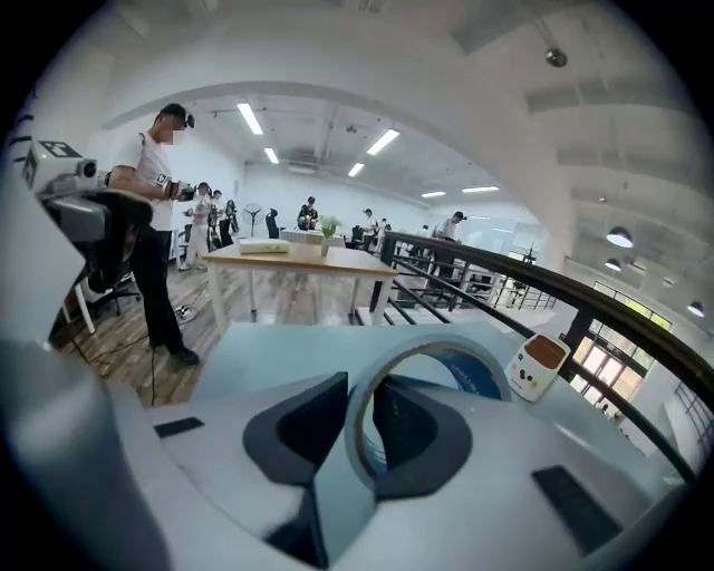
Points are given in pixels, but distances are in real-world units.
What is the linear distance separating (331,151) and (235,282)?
4.958 meters

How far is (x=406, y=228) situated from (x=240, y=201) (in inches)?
247.17

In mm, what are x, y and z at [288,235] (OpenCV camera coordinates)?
(-1332, -971, 2984)

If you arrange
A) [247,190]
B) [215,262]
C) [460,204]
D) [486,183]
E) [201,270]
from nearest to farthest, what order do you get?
[215,262] → [201,270] → [486,183] → [247,190] → [460,204]

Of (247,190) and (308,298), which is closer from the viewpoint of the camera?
(308,298)

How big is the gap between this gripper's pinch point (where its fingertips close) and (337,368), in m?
0.191

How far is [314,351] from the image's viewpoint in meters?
0.302

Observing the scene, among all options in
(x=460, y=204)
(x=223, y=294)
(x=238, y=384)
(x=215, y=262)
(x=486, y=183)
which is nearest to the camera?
(x=238, y=384)

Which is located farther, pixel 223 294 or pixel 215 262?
pixel 223 294

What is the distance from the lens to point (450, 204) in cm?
589.7

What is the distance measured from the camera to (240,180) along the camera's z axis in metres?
4.506

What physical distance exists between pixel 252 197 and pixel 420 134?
18.362 feet

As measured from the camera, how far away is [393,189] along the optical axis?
577.0 centimetres

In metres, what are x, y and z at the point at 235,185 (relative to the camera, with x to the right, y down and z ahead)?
(-4.024, -3.330, 4.315)

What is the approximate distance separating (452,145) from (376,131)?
114.64 inches

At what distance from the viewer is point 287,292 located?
223.6 cm

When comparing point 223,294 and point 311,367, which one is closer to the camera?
point 311,367

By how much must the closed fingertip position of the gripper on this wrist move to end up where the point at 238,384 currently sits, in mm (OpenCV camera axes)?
(-172, 91, 92)

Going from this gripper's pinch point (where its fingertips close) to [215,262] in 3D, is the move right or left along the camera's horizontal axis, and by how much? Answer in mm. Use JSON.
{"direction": "left", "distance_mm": 807}

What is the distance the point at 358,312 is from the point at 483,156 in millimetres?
2538

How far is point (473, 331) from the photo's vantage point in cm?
46.3

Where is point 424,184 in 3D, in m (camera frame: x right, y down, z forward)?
(2.553, -3.997, 5.738)

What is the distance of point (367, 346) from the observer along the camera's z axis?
345 millimetres

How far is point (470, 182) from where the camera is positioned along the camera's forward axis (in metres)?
4.367

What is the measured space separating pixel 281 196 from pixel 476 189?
6236mm

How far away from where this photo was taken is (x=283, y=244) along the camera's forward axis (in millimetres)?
1081

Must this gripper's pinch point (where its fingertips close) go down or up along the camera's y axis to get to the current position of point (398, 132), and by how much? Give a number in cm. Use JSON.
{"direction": "up", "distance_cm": 280.8}
